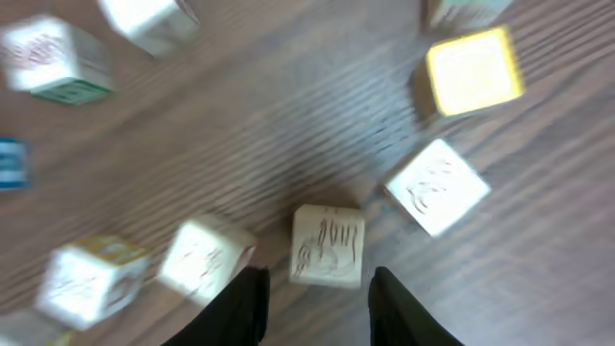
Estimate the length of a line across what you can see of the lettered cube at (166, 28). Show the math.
Real size ≈ 4.0 cm
Opposite edges: (113, 28), (197, 28)
Apparent size = 197 - 113 = 84 px
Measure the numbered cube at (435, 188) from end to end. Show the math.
Real size ≈ 3.1 cm
Opposite edges: (409, 214), (464, 162)
Apparent size = √((464 - 409)² + (214 - 162)²) = 76 px
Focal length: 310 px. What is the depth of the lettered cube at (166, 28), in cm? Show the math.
Depth = focal length · real size / apparent size = 310 · 4.0 / 84 = 14.8 cm
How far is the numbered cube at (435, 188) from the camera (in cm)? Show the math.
Depth = focal length · real size / apparent size = 310 · 3.1 / 76 = 12.6 cm
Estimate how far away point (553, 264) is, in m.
0.15
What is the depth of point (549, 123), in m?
0.15
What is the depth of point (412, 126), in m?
0.16
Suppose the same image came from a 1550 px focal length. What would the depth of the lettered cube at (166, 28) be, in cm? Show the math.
Depth = focal length · real size / apparent size = 1550 · 4.0 / 84 = 73.8 cm
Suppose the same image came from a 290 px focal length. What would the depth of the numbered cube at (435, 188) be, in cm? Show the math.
Depth = focal length · real size / apparent size = 290 · 3.1 / 76 = 11.8 cm
